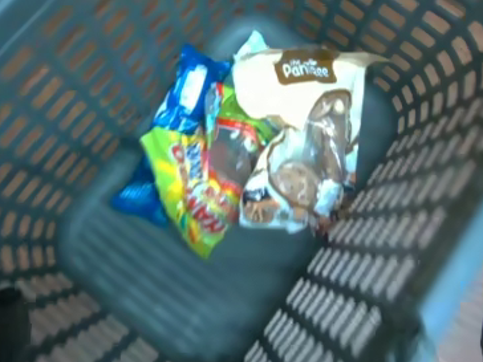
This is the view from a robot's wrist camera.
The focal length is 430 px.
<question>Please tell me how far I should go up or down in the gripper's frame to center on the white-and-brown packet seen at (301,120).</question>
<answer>Go 2.9 inches down.</answer>
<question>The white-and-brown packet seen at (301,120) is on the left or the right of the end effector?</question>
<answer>Confirmed: right.</answer>
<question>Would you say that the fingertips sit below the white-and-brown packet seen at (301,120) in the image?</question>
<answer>Yes.</answer>
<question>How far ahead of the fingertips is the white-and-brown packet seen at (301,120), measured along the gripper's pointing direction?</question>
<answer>12.5 inches more.</answer>
